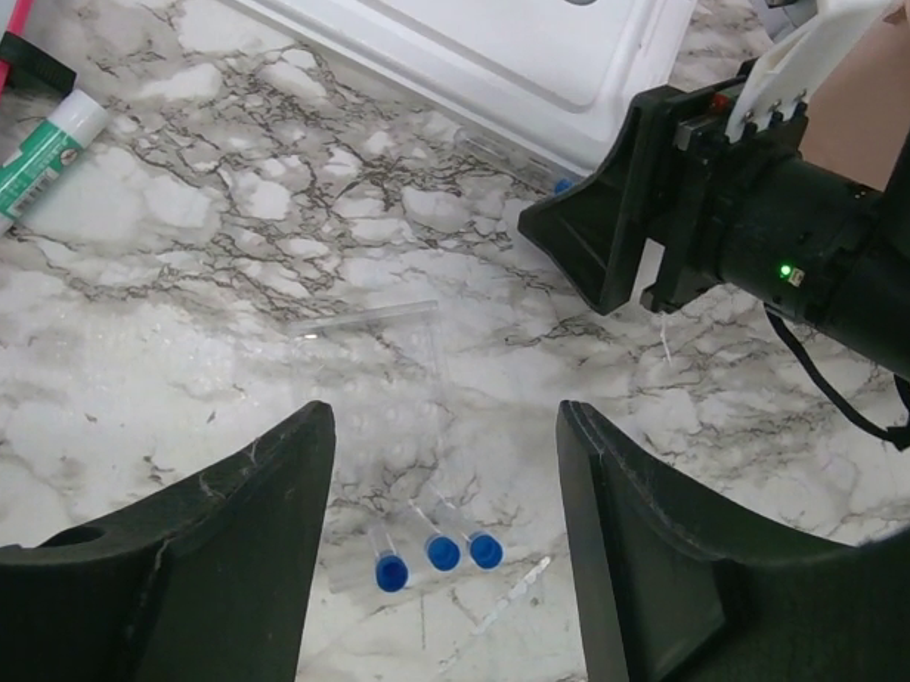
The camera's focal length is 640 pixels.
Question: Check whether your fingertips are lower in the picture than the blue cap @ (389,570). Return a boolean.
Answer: False.

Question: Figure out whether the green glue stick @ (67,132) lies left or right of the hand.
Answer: Pretty sure it's left.

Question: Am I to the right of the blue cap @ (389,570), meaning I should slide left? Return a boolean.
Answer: True

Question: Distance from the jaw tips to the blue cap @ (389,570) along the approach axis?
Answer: I'd say 1.3 centimetres.

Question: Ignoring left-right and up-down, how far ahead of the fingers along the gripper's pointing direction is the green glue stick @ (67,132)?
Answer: Something like 18.6 centimetres.

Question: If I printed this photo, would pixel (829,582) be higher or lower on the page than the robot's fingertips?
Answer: In the photo, pixel (829,582) appears lower than the robot's fingertips.

